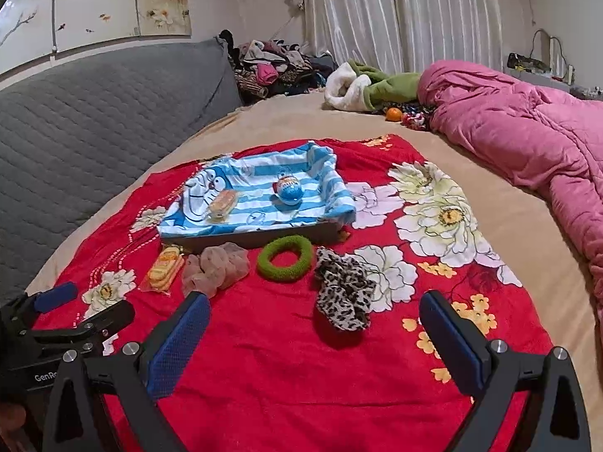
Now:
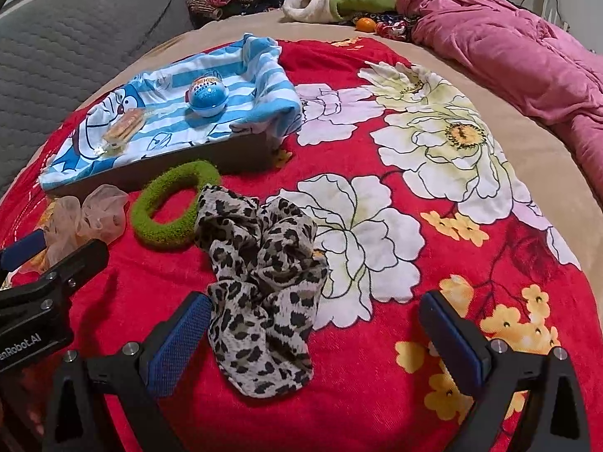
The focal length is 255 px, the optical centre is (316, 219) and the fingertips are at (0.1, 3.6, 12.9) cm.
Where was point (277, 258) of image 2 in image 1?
[355, 280]
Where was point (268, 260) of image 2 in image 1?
[351, 280]
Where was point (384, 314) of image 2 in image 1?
[397, 307]
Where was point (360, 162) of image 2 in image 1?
[387, 238]
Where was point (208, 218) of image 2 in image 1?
[325, 261]
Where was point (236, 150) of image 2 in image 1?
[319, 230]
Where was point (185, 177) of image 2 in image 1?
[289, 244]
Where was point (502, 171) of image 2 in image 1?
[471, 236]
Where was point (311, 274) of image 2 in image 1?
[370, 285]
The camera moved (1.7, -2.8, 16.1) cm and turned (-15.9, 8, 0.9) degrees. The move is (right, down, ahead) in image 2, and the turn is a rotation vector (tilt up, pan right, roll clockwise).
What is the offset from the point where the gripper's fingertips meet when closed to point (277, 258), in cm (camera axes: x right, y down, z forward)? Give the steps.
Match in image 1: (355, 280)
Lens distortion: small
Without the rotation = (355, 280) rotated by (15.9, -8, -0.9) degrees = (319, 207)
Disparity in y = 207 - 258 = -51 px
Pixels from centre = 207 - 219 = -12 px
Depth = (focal length * move down - pixels from centre * move ahead) / disparity = (255 * (-2.8) - (-12) * 16.1) / (-51) = (-714 - (-193.2)) / (-51) = -520.8 / (-51) = 10.2 cm
Right of the camera = (x - centre x) * depth / focal length = (277 - 316) * 10.2 / 255 = -1.6 cm
Down from the camera = (y - centre y) * depth / focal length = (258 - 219) * 10.2 / 255 = 1.6 cm
From the fingertips = (right, down, depth) - fingertips = (-1.6, 1.6, 10.2) - (0.1, 3.6, 12.9) = (-1.7, -2.0, -2.7) cm
Between the fingers? no
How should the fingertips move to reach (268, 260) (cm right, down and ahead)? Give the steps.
Match in image 1: (351, 280)
Lens distortion: small
Without the rotation = (351, 280) rotated by (15.9, -8, -0.9) degrees = (315, 208)
Disparity in y = 208 - 260 = -52 px
Pixels from centre = 208 - 219 = -11 px
Depth = (focal length * move down - pixels from centre * move ahead) / disparity = (255 * (-2.8) - (-11) * 16.1) / (-52) = (-714 - (-177.1)) / (-52) = -536.9 / (-52) = 10.3 cm
Right of the camera = (x - centre x) * depth / focal length = (268 - 316) * 10.3 / 255 = -1.9 cm
Down from the camera = (y - centre y) * depth / focal length = (260 - 219) * 10.3 / 255 = 1.7 cm
From the fingertips = (right, down, depth) - fingertips = (-1.9, 1.7, 10.3) - (0.1, 3.6, 12.9) = (-2.0, -1.9, -2.6) cm
Between the fingers? no
